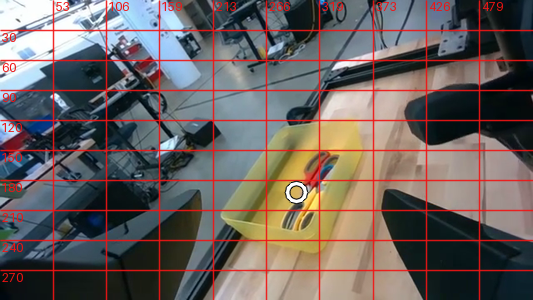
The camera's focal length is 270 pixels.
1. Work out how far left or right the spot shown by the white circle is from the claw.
Right by 0.043 metres.
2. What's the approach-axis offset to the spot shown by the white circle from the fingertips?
0.376 metres.
